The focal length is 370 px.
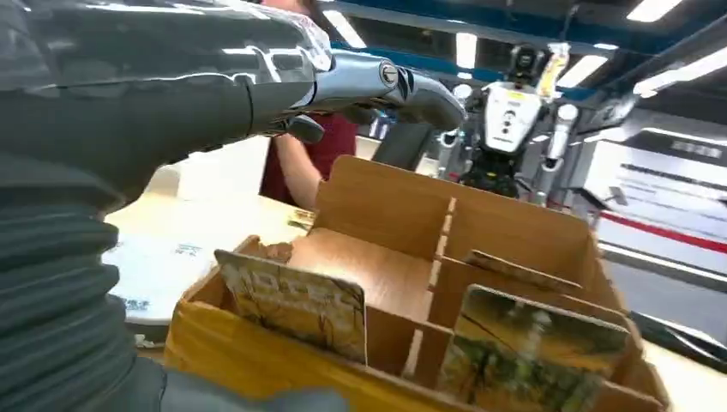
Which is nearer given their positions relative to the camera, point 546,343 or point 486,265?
point 546,343

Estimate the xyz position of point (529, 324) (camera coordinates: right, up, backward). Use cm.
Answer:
(5.2, -3.8, -11.9)

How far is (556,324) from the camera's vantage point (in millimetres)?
115

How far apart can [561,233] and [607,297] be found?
0.209 feet

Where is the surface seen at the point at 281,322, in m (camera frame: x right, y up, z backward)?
(-0.033, -0.042, -0.136)

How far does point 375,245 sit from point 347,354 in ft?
0.502

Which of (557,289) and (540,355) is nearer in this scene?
(540,355)

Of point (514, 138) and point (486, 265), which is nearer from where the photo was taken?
point (486, 265)

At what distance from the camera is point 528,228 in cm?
24.9

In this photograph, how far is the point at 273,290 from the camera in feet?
0.413

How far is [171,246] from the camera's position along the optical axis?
300 mm

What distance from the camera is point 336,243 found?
0.914ft

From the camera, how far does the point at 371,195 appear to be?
0.923 feet

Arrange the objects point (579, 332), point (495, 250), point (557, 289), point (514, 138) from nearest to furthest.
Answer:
point (579, 332) < point (557, 289) < point (495, 250) < point (514, 138)

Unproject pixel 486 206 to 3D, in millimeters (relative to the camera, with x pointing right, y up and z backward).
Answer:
(82, 1, -257)

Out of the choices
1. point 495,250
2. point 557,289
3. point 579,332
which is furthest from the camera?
point 495,250

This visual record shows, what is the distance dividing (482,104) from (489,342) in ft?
5.705

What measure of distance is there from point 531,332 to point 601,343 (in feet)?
0.066

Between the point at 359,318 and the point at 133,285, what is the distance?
0.191 m

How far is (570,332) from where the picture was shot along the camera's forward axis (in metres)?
0.115

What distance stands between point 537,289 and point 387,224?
122 millimetres

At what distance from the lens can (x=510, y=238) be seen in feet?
0.831

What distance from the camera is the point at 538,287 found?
0.619 ft
